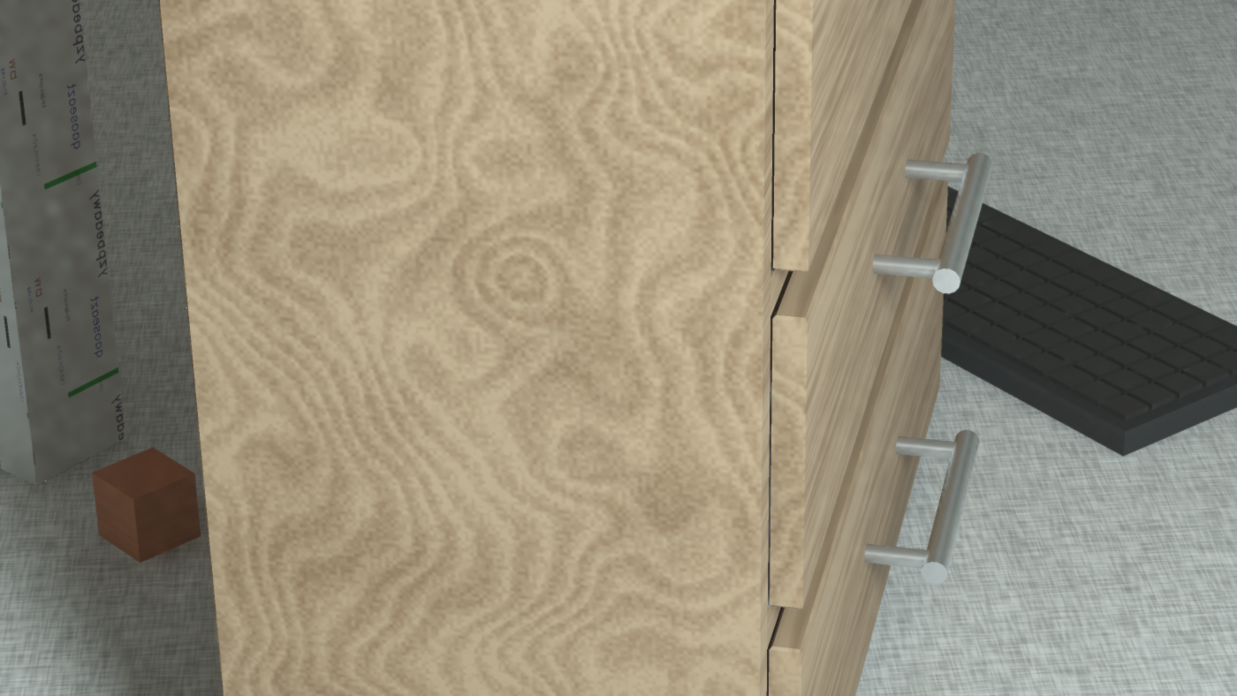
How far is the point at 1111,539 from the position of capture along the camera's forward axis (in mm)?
1393

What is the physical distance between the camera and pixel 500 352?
1.02 metres

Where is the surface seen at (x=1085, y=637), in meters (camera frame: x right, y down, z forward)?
(0.207, 0.128, 1.320)

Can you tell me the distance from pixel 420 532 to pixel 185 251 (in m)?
0.13

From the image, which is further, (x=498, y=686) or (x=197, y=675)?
(x=197, y=675)

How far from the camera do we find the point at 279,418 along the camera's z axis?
1.05 meters

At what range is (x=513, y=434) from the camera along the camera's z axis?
103.4 centimetres

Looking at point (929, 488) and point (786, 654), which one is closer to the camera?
point (786, 654)

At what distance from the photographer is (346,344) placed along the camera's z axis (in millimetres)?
1032

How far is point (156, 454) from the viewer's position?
4.617 ft

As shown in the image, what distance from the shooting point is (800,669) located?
3.538 ft

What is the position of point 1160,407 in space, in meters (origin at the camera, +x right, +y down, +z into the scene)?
(0.269, 0.030, 1.475)

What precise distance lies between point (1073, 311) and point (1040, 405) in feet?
0.28

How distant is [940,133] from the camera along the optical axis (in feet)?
4.55

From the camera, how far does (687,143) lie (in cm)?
96.7

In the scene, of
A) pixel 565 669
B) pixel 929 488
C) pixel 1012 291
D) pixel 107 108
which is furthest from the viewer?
pixel 107 108

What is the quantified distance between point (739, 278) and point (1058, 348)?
22.50 inches

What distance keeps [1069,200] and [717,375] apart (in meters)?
0.76

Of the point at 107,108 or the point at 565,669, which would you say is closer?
the point at 565,669

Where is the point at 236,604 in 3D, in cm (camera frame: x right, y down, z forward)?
(-14.1, 9.4, 109.5)

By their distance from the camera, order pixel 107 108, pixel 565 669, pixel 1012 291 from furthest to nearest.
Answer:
pixel 107 108 → pixel 1012 291 → pixel 565 669

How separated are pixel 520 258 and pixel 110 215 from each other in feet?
2.53

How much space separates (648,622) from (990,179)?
2.464ft
